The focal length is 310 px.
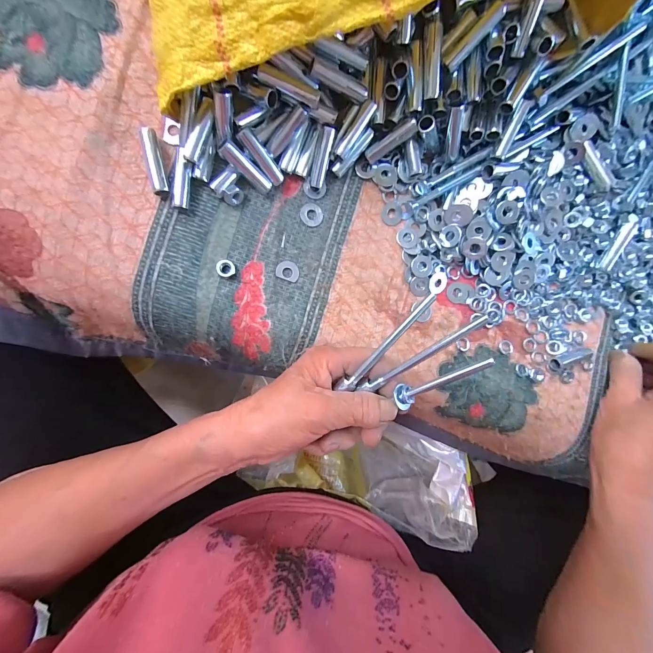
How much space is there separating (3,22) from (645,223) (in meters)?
0.526

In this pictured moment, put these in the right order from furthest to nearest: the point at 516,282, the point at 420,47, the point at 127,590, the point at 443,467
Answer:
1. the point at 443,467
2. the point at 516,282
3. the point at 420,47
4. the point at 127,590

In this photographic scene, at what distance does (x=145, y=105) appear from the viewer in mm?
222

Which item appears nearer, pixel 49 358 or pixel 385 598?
pixel 385 598

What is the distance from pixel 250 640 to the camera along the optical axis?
17.0cm

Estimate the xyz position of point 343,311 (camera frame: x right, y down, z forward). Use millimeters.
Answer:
(14, -12, 258)

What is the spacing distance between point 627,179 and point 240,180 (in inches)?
12.80

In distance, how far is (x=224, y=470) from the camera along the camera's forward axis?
221mm

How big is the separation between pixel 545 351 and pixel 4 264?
43.7cm

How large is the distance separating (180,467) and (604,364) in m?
0.381

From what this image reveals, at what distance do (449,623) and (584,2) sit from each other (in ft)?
1.478

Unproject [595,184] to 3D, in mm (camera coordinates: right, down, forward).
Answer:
(228, -121, 267)

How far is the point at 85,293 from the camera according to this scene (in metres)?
0.229

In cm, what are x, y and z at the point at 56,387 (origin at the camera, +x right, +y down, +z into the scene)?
(-26.7, 6.0, 31.1)

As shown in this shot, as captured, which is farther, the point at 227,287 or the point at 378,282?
the point at 378,282

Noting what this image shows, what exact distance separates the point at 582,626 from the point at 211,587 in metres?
0.295

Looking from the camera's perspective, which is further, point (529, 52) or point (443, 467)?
point (443, 467)

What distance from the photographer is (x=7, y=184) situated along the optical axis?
206 millimetres

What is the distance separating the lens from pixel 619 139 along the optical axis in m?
0.261

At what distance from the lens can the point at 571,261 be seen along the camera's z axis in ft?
0.934

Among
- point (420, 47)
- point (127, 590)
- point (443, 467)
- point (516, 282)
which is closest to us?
point (127, 590)

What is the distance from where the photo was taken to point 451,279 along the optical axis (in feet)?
0.918

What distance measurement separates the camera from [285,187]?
0.820 feet
